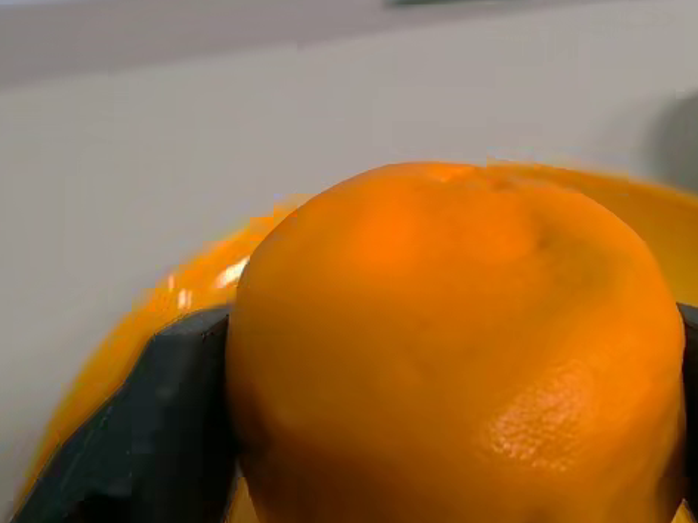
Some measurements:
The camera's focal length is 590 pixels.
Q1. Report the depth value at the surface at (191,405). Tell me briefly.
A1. I'd estimate 0.072 m.

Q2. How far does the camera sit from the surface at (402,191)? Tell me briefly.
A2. 0.083 m.

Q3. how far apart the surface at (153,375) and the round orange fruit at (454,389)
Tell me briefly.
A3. About 0.036 m, straight-line.

